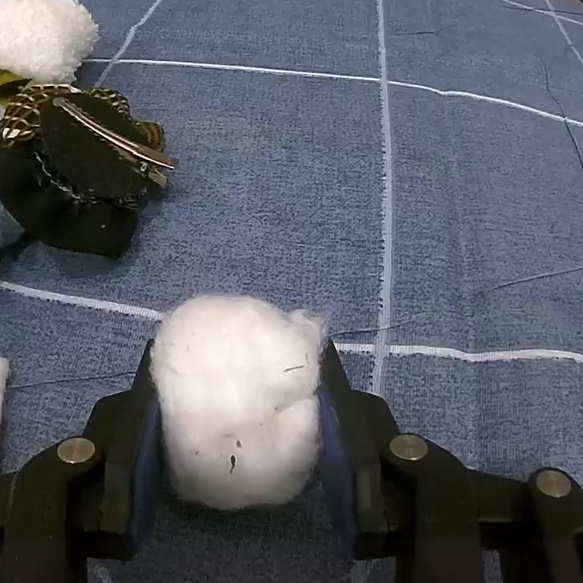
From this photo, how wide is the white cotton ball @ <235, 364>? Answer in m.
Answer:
0.031
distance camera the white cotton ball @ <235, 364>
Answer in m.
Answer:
0.095
